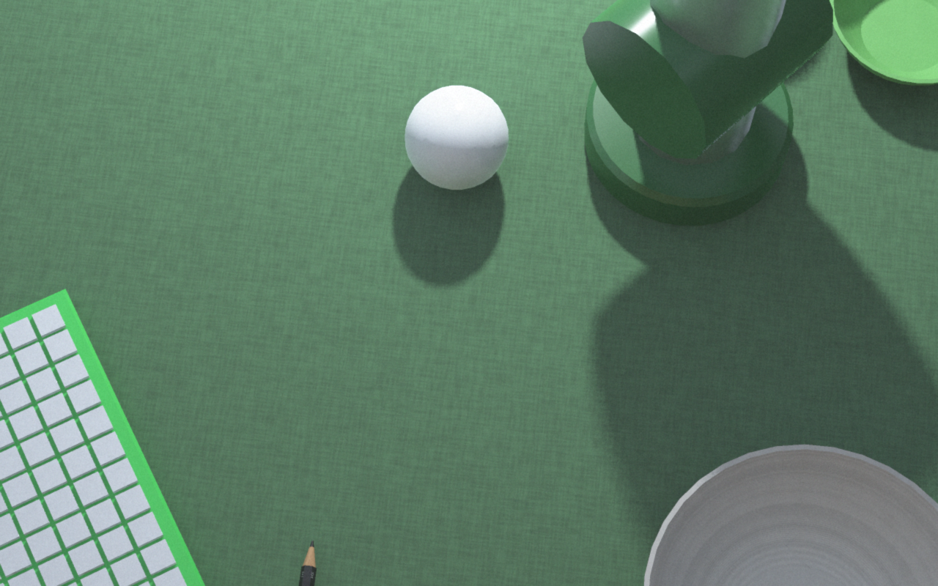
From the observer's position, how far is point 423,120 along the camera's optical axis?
1164 mm

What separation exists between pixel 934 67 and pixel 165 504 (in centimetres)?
58.4

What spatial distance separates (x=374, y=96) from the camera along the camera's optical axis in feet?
4.068

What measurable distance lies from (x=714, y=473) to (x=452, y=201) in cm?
26.4

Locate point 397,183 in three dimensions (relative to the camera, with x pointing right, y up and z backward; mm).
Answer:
(-47, 72, -1213)

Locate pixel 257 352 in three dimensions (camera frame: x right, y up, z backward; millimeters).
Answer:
(-133, -38, -1163)

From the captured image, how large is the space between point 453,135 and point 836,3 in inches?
11.23

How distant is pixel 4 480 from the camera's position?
1.113 meters

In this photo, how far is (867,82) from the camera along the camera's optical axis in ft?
4.087

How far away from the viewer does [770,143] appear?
118.7 cm

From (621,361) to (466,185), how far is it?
0.149 meters

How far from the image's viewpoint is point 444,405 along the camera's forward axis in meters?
1.149

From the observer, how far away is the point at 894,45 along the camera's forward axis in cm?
125.3

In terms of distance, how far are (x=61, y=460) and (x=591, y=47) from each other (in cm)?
40.5

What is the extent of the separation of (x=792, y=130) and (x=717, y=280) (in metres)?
0.110

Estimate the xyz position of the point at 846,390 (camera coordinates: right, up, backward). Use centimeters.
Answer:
(23.5, -6.1, -115.5)

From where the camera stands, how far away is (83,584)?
42.69 inches

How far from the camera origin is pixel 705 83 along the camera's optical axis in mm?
1057
